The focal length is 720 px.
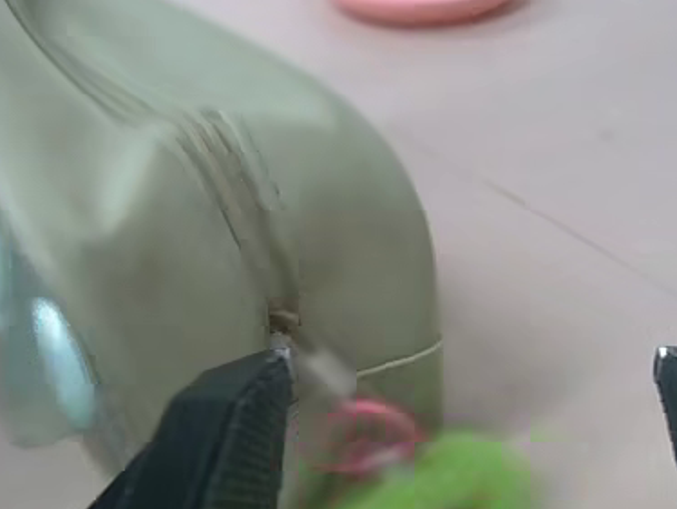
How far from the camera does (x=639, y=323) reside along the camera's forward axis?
306 mm

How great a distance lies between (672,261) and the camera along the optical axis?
13.32 inches

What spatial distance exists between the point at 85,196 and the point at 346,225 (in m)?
0.060

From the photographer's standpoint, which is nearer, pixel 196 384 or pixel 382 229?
pixel 196 384

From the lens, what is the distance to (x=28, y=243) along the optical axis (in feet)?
0.479

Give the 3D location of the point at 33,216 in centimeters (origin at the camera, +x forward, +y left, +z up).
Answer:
(14.8, 6.0, 0.7)

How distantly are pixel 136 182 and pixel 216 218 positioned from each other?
0.061 feet

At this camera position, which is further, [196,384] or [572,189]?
[572,189]

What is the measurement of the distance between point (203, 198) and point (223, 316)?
26 mm

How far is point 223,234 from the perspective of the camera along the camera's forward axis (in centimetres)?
16.3

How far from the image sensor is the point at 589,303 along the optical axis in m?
0.320

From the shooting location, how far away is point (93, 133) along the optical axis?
6.60 inches

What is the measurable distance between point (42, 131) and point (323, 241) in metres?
0.067

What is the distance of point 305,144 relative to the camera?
0.174m

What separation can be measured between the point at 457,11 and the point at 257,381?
0.570 metres

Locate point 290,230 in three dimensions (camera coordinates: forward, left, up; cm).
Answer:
(17.0, 1.1, 0.5)

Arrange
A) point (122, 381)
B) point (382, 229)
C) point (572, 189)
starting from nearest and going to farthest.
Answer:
point (122, 381)
point (382, 229)
point (572, 189)

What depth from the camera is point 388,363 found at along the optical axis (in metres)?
0.193

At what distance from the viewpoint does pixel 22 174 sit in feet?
0.510

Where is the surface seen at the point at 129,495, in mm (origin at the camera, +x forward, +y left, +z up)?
(67, 19, -22)

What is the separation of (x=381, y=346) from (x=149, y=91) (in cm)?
8.7

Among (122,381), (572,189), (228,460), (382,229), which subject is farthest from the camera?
(572,189)

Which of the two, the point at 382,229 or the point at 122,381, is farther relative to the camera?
the point at 382,229
